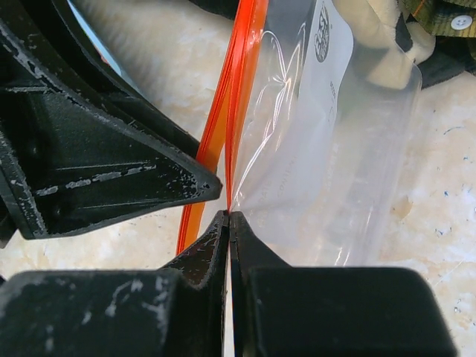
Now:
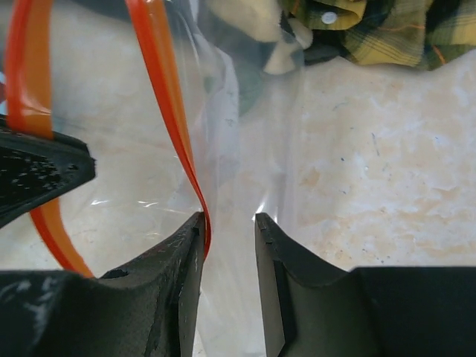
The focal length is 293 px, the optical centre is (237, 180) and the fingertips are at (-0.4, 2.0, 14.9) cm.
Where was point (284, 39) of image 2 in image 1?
[397, 45]
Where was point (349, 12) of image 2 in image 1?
out of view
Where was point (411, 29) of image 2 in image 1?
out of view
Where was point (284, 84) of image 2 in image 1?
[387, 98]
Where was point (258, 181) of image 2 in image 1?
[338, 200]
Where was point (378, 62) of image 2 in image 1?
out of view
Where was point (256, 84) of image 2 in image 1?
[354, 95]
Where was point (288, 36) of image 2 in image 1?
[404, 43]
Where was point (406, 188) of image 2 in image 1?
out of view
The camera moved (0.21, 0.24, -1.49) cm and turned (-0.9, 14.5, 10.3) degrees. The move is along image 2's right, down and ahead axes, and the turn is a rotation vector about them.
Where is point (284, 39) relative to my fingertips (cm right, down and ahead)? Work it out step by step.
Match in image 1: (397, 45)
Lens distortion: small
With the camera's turn undone = (397, 45) rotated by (0.9, -14.5, -10.3) degrees = (288, 33)
Parallax in y = 33 - 39 = -6 px, too small to triangulate
Estimated depth ~ 26.1 cm
Right of the camera ~ 4.2 cm
Down from the camera ~ -12.8 cm
Offset = (right, down, depth) - fingertips = (4.2, -12.8, 26.1) - (-0.4, 2.0, 14.9) = (4.6, -14.8, 11.2) cm
Between the fingers? no
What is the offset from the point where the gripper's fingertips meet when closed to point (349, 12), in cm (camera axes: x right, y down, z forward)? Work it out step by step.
Match in image 1: out of view, so can't triangulate
Estimated depth ~ 24.4 cm
Right of the camera ~ 9.5 cm
Down from the camera ~ -14.3 cm
Offset = (right, down, depth) - fingertips = (9.5, -14.3, 24.4) - (-0.4, 2.0, 14.9) = (9.9, -16.3, 9.5) cm
Between the fingers? no
